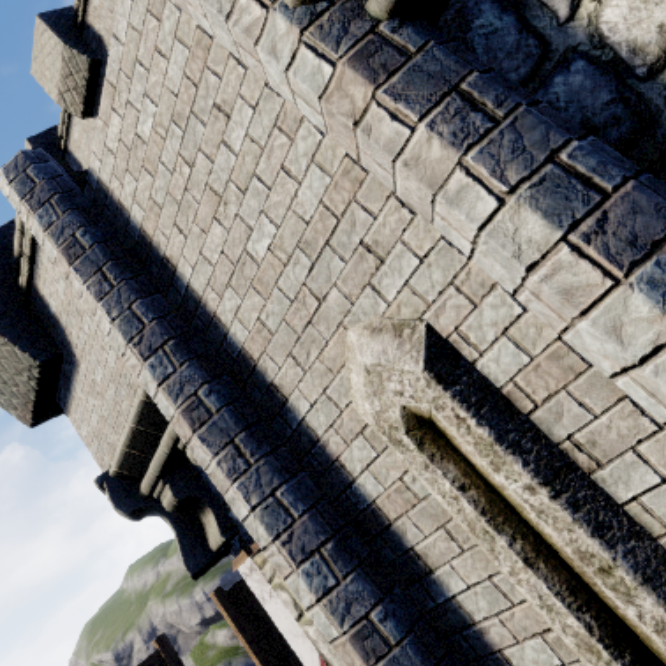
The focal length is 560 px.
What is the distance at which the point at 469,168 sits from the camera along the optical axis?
2.32m

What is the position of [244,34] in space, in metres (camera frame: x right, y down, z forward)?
(-0.46, -1.53, 2.75)

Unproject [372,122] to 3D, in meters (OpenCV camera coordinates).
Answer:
(0.16, -0.94, 2.51)

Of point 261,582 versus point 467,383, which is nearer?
point 467,383

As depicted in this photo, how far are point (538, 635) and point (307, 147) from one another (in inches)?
126

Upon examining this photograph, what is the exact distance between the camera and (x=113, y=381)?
17.0 ft

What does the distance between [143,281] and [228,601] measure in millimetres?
4912

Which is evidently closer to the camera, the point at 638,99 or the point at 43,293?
the point at 638,99

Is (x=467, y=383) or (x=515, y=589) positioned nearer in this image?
(x=467, y=383)

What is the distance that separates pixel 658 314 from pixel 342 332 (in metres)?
1.96

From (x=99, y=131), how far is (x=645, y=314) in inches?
177

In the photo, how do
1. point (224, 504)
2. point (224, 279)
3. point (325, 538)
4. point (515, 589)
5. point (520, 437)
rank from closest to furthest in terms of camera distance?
1. point (520, 437)
2. point (515, 589)
3. point (325, 538)
4. point (224, 279)
5. point (224, 504)

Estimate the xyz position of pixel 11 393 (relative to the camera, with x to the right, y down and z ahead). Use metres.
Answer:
(-3.76, 0.71, 6.14)

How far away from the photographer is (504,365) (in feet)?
10.4

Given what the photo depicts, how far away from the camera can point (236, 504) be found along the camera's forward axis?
14.1 feet

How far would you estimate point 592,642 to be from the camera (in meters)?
3.26

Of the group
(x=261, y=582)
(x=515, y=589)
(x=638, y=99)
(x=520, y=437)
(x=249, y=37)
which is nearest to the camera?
(x=638, y=99)

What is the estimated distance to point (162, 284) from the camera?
4926 mm

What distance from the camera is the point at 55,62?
410 inches

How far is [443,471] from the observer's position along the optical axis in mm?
3489

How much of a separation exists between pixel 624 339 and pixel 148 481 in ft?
15.2

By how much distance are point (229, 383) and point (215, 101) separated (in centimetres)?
217

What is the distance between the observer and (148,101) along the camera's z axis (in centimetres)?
422
